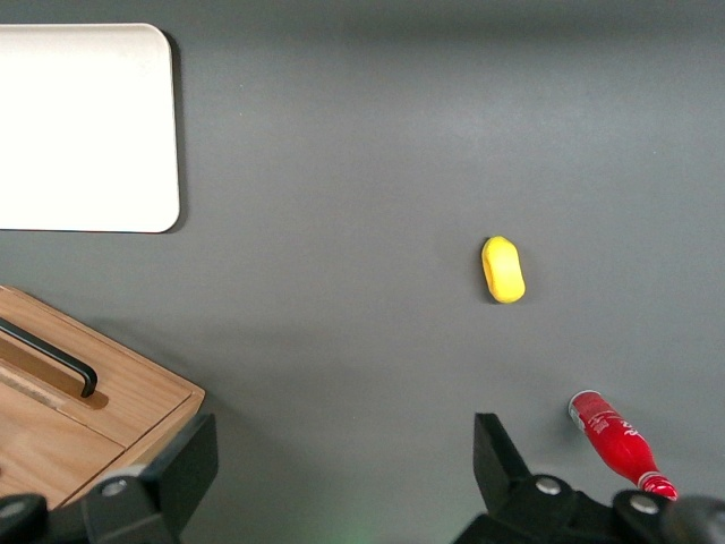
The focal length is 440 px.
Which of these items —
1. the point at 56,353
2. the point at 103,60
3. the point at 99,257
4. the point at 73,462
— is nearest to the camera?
the point at 73,462

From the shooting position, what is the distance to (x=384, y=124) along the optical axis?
0.560 m

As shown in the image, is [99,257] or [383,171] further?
[99,257]

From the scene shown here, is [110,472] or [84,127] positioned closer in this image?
[110,472]

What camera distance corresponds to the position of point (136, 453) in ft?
1.496

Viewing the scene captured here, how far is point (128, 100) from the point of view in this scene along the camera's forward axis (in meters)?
0.572

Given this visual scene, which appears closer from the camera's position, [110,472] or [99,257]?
[110,472]

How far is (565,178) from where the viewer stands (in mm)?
557

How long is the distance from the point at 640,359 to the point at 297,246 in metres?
0.491

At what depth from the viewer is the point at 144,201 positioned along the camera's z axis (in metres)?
0.594

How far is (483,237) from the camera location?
0.575 meters

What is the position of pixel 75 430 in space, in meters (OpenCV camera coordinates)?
(-0.304, 0.164, 0.450)

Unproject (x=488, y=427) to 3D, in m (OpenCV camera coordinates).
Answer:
(0.035, 0.044, 0.124)

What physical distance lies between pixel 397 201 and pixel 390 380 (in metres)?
0.249

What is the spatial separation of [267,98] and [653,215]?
520 millimetres

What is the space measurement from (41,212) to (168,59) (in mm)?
280

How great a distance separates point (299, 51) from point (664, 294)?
571mm

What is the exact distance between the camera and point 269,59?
555mm

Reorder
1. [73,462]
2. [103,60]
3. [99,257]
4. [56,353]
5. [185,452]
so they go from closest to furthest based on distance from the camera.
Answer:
[185,452]
[73,462]
[56,353]
[103,60]
[99,257]

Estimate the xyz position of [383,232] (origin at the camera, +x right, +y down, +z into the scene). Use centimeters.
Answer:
(2.1, -5.3, 58.3)

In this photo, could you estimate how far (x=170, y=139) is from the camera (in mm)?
578

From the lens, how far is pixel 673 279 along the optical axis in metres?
0.569

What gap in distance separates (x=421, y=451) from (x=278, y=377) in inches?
9.19
